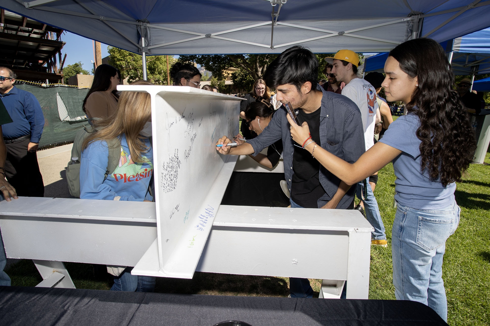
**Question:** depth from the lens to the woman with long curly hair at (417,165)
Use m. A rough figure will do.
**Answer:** Around 1.4 m.

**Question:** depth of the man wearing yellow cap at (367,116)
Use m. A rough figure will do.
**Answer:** Around 2.7 m.

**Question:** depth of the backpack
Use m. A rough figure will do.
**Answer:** Around 1.8 m.

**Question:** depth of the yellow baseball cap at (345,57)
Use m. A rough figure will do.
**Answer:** Around 3.0 m.

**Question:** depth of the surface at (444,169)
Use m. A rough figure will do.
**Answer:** Around 1.4 m.

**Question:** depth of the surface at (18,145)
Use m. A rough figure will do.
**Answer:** Around 3.2 m.

